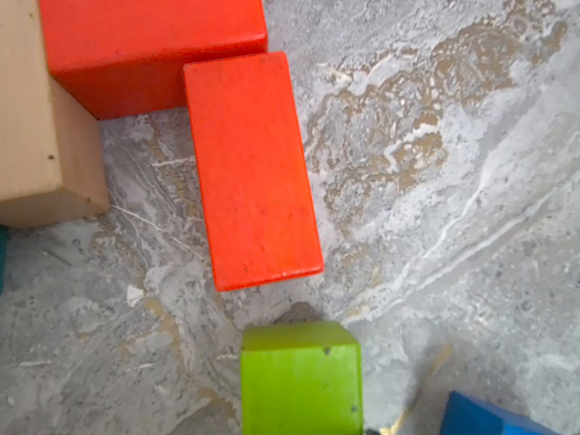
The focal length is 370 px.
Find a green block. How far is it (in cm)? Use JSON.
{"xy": [303, 405], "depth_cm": 8.8}
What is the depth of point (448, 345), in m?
0.12
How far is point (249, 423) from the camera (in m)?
0.09
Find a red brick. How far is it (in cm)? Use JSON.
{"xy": [251, 169], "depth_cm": 9.7}
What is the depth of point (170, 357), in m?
0.12
